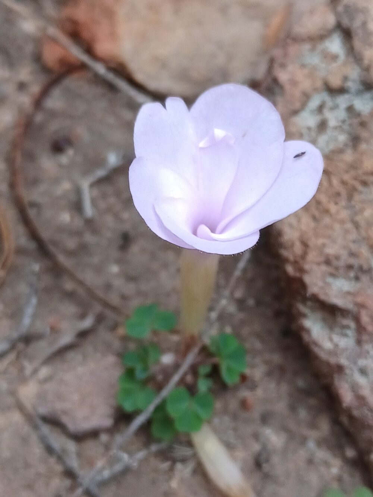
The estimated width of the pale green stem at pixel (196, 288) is 0.6 cm.
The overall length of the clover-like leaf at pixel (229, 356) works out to 1.1 cm.
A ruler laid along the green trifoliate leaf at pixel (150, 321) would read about 1.1 cm.
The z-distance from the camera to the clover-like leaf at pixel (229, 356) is 16.8 cm.
